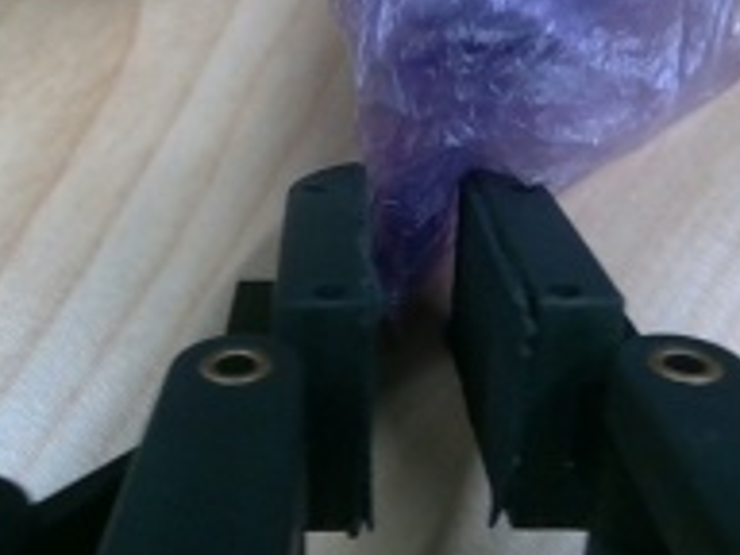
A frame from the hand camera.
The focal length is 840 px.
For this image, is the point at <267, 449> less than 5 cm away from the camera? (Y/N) N
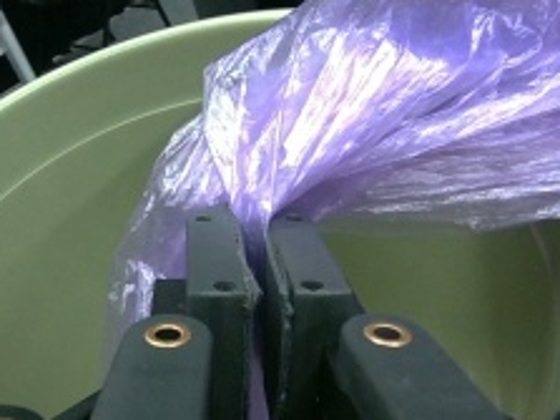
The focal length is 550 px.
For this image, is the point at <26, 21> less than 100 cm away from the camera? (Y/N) N
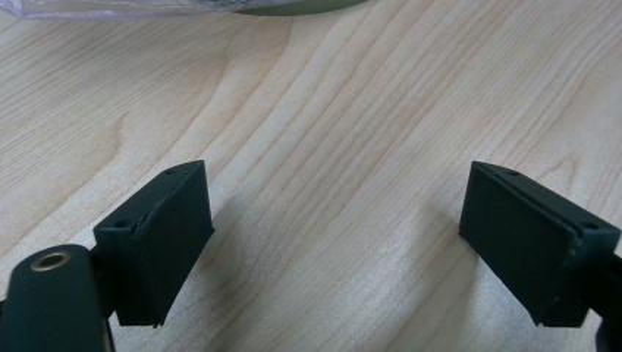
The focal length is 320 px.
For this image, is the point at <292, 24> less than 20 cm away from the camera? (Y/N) Y
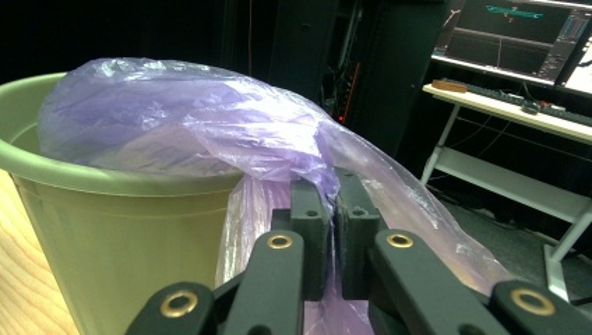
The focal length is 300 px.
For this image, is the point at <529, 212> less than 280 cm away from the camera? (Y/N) Y
